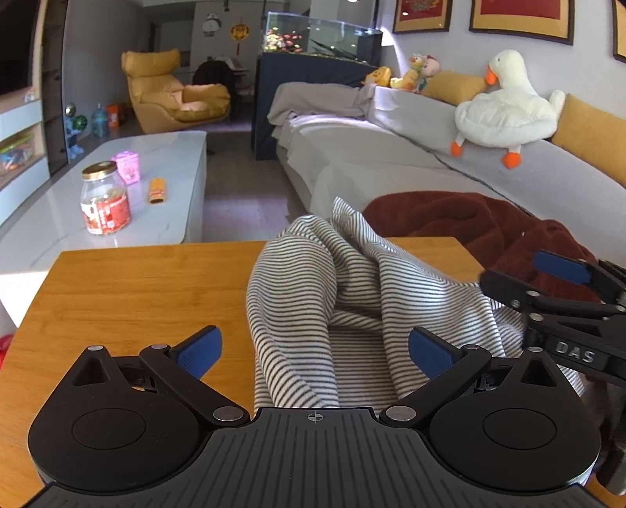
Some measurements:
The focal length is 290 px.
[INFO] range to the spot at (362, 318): 24.1 cm
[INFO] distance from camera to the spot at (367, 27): 205.3 cm
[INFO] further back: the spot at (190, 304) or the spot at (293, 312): The spot at (190, 304)
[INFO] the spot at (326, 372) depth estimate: 16.5 cm
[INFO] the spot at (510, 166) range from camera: 87.6 cm
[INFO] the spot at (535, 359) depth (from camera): 7.1 cm
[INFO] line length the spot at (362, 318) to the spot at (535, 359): 17.3 cm
